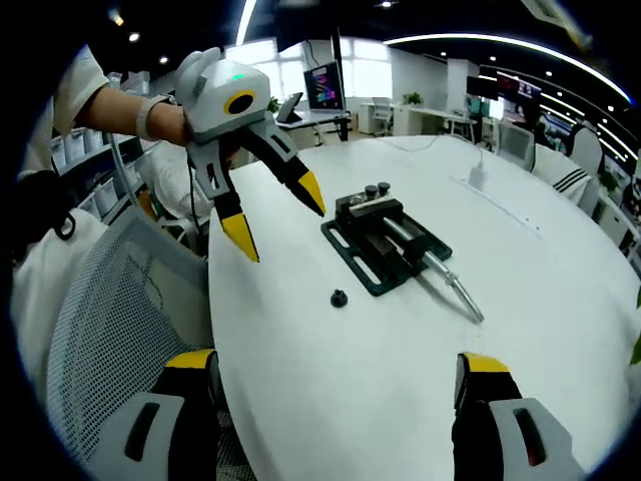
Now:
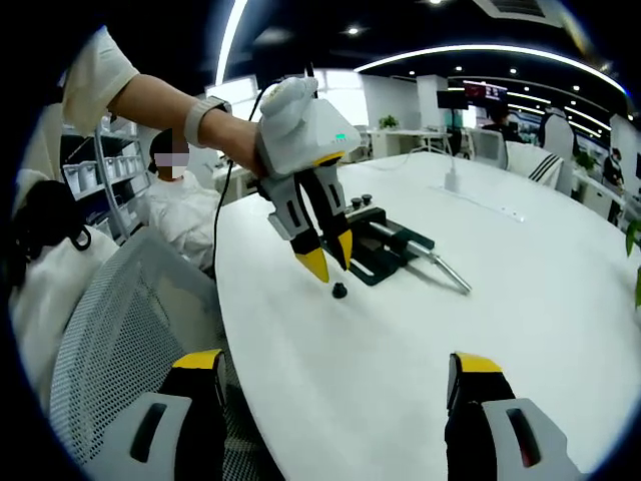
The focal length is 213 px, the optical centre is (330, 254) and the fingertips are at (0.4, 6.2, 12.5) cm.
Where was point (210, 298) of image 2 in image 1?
[202, 284]
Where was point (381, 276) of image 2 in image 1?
[388, 285]
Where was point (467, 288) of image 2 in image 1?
[479, 317]
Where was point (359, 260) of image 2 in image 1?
[365, 260]
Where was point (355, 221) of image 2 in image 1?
[366, 214]
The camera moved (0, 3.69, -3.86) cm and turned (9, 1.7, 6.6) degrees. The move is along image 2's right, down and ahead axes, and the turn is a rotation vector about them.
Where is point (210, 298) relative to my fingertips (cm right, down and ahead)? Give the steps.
In image 1: (202, 284)
Lens distortion: significant, but it mostly cancels in the depth
Corrected for the turn = (202, 284) rotated by (-9, -1.7, -6.6) degrees = (194, 336)
Disparity in y = 336 - 298 = 38 px
Pixels from centre = 336 - 254 = 82 px
Depth = (focal length × move down - pixels from centre × move ahead) / disparity = (213 × 3.69 - 82 × (-3.86)) / 38 = (785.97 - (-316.52)) / 38 = 1102.49 / 38 = 29.0 cm
Right of the camera ≈ -18.8 cm
Down from the camera ≈ 6.7 cm
From the fingertips = (right, down, depth) - fingertips = (-18.8, 6.7, 29.0) - (0.4, 6.2, 12.5) = (-19.2, 0.5, 16.5) cm
Between the fingers? no
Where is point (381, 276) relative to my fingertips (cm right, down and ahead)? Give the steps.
In image 1: (388, 285)
Lens distortion: small
Corrected for the turn = (388, 285) rotated by (-9, -1.7, -6.6) degrees = (388, 313)
Disparity in y = 313 - 276 = 37 px
Pixels from centre = 313 - 254 = 59 px
Depth = (focal length × move down - pixels from centre × move ahead) / disparity = (213 × 3.69 - 59 × (-3.86)) / 37 = (785.97 - (-227.74)) / 37 = 1013.71 / 37 = 27.4 cm
Right of the camera = (x - centre x) × depth / focal length = (381 - 330) × 27.4 / 213 = 6.6 cm
Down from the camera = (y - centre y) × depth / focal length = (276 - 254) × 27.4 / 213 = 2.8 cm
From the fingertips = (right, down, depth) - fingertips = (6.6, 2.8, 27.4) - (0.4, 6.2, 12.5) = (6.2, -3.4, 14.9) cm
Between the fingers? no
